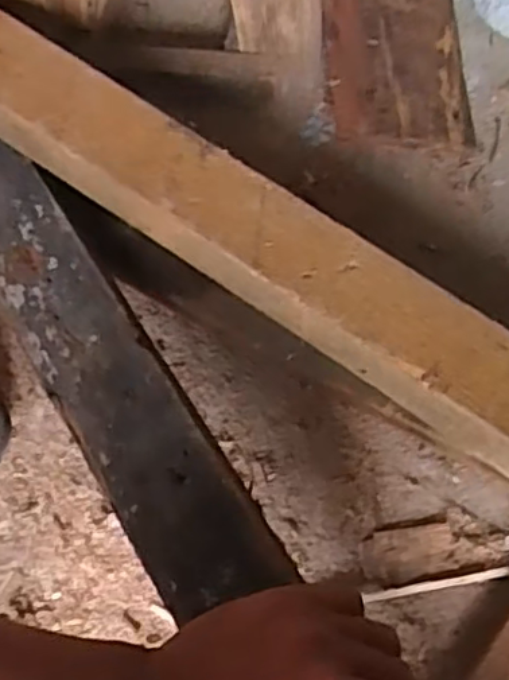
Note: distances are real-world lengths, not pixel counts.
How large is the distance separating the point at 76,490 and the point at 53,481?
0.016m

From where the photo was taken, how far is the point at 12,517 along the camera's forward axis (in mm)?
484

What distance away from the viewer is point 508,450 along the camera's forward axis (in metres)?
0.374

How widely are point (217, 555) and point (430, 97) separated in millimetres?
321

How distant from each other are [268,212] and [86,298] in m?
0.108

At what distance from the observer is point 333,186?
1.725 feet

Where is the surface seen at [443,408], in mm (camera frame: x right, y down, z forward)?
(95, 34, 383)

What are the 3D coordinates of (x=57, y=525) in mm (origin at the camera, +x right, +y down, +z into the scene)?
(-117, 111, 479)

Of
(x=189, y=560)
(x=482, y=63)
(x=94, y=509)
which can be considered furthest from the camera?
(x=482, y=63)

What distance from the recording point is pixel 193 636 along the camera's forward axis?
1.148ft

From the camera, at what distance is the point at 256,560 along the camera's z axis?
0.377m

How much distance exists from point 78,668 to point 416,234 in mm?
330

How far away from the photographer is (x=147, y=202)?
1.362 feet

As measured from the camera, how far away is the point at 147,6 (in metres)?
0.593

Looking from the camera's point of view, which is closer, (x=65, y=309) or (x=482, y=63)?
(x=65, y=309)

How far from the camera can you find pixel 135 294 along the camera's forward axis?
50.8 cm

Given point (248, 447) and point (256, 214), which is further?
point (248, 447)

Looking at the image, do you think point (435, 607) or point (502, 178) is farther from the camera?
point (502, 178)

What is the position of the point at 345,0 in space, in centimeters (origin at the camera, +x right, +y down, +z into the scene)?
(6.2, -23.1, 52.7)

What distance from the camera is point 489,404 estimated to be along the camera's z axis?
375 mm

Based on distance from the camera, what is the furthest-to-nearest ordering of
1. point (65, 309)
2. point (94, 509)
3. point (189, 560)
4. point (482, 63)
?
point (482, 63) > point (94, 509) > point (65, 309) > point (189, 560)

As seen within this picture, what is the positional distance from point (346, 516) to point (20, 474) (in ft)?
0.655

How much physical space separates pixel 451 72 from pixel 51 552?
1.328ft
